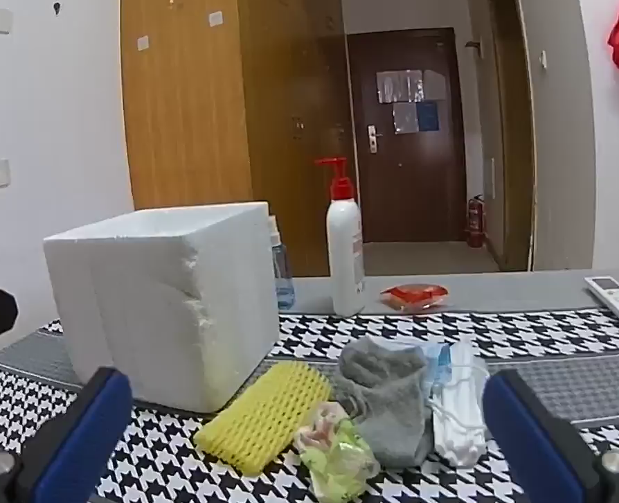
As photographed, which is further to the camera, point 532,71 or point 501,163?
point 501,163

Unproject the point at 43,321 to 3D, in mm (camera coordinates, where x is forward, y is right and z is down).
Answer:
(1262, -928, 247)

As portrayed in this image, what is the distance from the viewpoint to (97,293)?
343 mm

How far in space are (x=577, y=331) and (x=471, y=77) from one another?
375.0cm

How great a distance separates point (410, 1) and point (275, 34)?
2.382m

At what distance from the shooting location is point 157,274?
1.048ft

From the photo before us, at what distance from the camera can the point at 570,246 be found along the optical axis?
1.499 m

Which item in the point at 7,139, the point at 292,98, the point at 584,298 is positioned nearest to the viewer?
the point at 584,298

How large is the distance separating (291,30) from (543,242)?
5.722 feet

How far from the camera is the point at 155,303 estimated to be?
32.7cm

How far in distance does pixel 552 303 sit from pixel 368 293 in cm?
26.8

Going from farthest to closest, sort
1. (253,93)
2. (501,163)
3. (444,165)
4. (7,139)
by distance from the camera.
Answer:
(444,165), (501,163), (253,93), (7,139)

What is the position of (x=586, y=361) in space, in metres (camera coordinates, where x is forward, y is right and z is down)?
(0.352, 0.280, 0.111)

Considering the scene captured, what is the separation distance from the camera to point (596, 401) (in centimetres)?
28.7

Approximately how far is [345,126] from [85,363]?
3512mm

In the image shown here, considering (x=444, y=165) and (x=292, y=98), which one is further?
(x=444, y=165)

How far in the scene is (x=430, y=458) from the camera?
10.54 inches

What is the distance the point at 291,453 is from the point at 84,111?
1610mm

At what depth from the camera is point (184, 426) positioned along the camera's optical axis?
0.329 m

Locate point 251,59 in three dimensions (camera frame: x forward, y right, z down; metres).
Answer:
(1.604, -0.236, -0.783)

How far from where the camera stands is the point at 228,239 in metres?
0.367

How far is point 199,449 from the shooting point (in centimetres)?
29.7

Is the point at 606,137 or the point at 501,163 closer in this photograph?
the point at 606,137
